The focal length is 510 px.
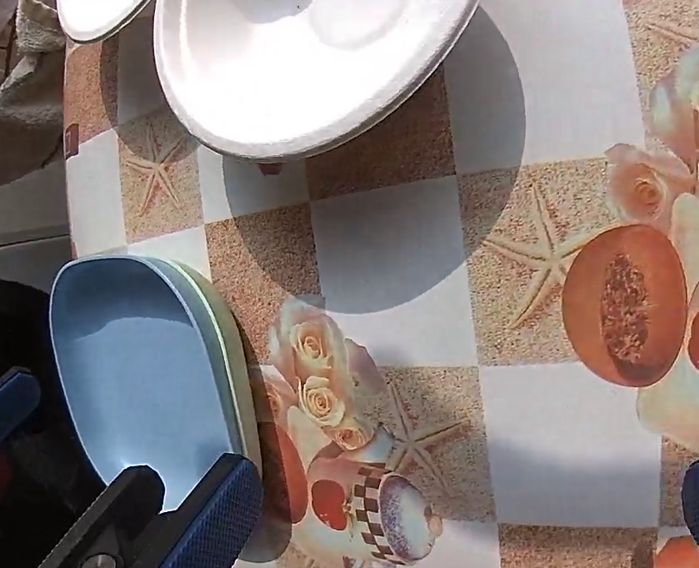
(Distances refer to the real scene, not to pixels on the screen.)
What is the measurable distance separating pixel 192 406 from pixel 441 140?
15.3 cm

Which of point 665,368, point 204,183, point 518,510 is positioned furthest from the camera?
point 204,183

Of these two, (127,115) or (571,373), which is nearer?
(571,373)

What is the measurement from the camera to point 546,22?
0.12m

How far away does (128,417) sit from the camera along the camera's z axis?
23.8 centimetres

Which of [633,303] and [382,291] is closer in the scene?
[633,303]

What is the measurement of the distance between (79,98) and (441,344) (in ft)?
0.77

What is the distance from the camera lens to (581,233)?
0.423ft

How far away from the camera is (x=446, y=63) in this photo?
0.14 meters

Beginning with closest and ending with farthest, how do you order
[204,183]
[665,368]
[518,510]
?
[665,368] < [518,510] < [204,183]

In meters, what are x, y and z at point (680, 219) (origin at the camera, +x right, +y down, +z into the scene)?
(0.086, -0.018, 0.114)

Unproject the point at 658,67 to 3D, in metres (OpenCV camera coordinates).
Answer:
(0.079, -0.060, 0.111)

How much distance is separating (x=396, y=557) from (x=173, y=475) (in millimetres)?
117

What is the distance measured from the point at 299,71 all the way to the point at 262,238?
60mm

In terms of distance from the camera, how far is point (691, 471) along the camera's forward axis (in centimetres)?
8.5

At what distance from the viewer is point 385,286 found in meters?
0.16

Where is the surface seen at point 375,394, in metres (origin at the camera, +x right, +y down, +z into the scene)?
(0.008, 0.037, 0.171)

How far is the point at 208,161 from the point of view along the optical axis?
0.644 ft

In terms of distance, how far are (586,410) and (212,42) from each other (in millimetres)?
174

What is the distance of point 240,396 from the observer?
18.6cm

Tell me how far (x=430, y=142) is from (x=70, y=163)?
8.25 inches

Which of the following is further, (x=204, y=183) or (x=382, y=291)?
(x=204, y=183)

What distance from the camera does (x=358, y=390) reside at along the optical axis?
175 millimetres
